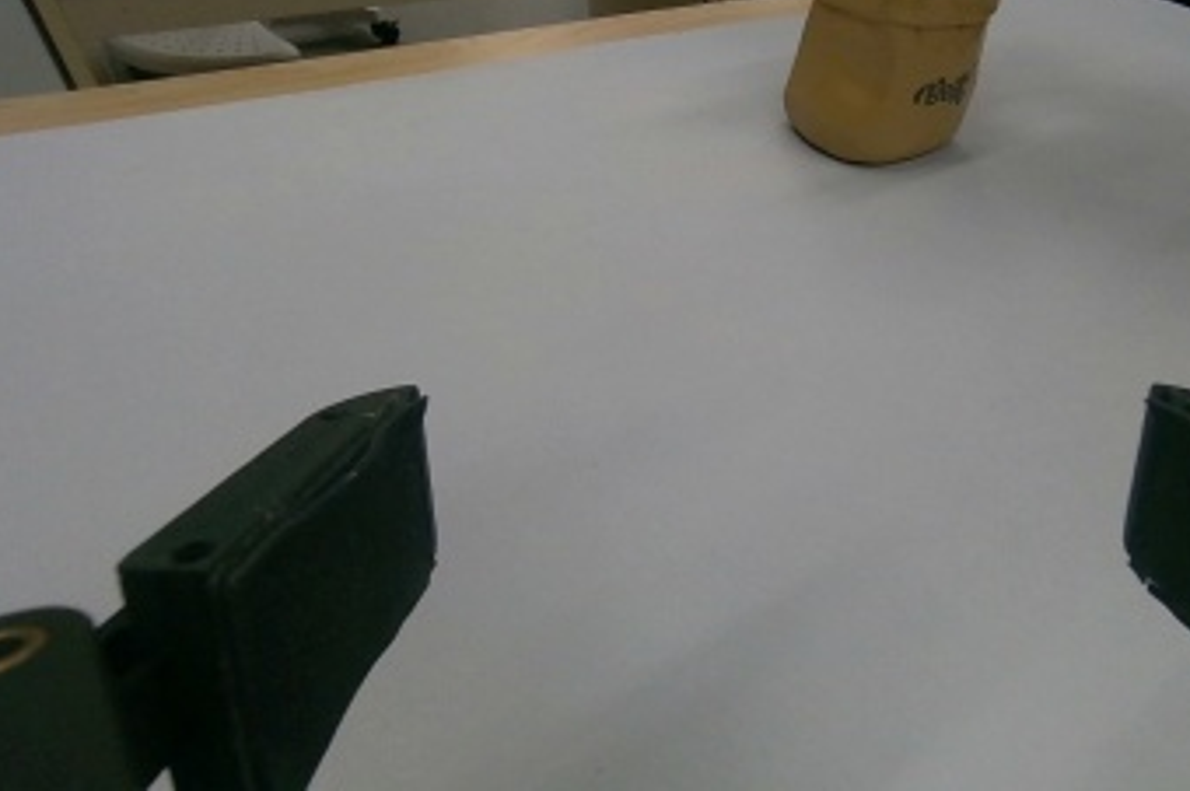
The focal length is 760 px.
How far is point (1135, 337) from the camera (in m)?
0.256
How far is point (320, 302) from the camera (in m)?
0.238
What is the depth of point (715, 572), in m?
0.177
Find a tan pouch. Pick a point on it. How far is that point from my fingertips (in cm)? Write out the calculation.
Where the fingertips would meet: at (762, 421), depth: about 11.4 cm
Tan pouch: at (890, 57), depth: about 30.3 cm
Forward = object depth - fingertip depth = 30.3 - 11.4 = 18.9 cm
Right of the fingertips: about 6.8 cm
Down from the fingertips: about -13.3 cm
Distance = sqrt(forward^2 + right^2 + down^2) = sqrt(18.9^2 + 6.8^2 + (-13.3)^2) = 24.1 cm
